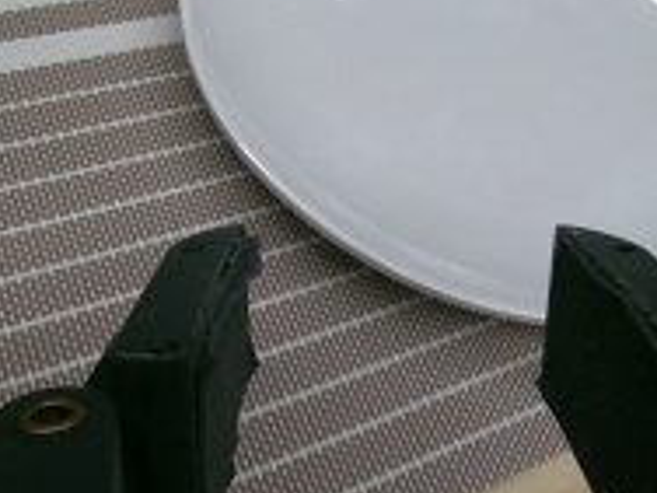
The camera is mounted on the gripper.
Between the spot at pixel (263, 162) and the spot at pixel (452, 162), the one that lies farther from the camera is the spot at pixel (452, 162).
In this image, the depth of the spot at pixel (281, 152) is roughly 21 centimeters.
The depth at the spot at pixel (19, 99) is 21 centimeters.
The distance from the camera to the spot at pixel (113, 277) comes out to 19 centimeters.
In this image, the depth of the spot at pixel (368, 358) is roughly 19 centimeters.
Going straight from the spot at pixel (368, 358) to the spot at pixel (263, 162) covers 6 centimeters.
